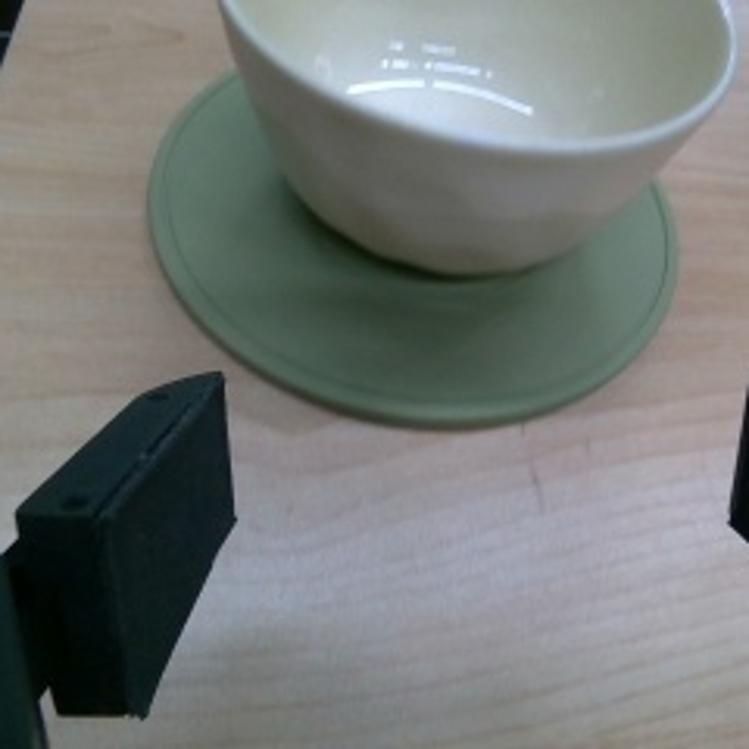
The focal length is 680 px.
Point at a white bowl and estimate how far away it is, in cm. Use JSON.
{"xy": [538, 95], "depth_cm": 21.2}
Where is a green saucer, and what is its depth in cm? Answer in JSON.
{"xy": [416, 351], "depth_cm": 17.4}
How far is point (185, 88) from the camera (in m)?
0.222
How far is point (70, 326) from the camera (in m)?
0.168
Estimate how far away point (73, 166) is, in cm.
19.7
